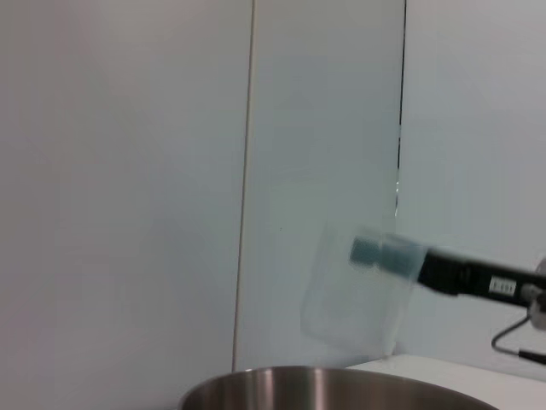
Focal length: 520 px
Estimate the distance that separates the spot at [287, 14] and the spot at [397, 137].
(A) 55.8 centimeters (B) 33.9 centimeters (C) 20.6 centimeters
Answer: (B)
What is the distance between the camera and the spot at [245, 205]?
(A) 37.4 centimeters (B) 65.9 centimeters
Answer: (B)
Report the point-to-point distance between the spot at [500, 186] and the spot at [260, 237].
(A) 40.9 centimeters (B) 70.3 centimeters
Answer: (A)
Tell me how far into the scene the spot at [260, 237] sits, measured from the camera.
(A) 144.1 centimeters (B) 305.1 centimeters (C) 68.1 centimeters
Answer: (C)
